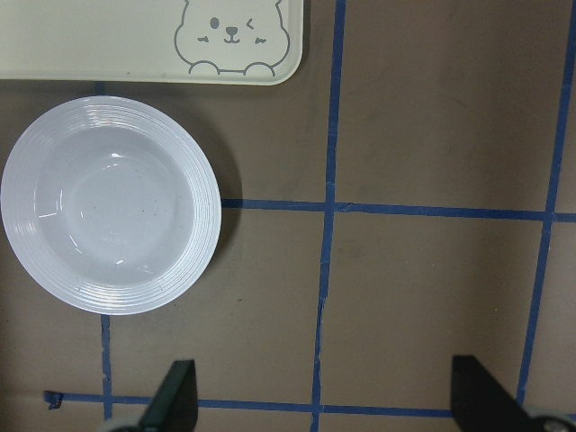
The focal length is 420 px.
In this picture, the plate at pixel <111, 195> is left of the gripper or right? Answer: Left, no doubt.
In the camera on the hand, the plate at pixel <111, 195> is how much up or down from the gripper center line? A rough figure will do. Answer: Just 47 millimetres up.
Along the direction of approach, how far does the plate at pixel <111, 195> lie ahead of the tips? A rough figure will do. Answer: The plate at pixel <111, 195>: 292 millimetres.
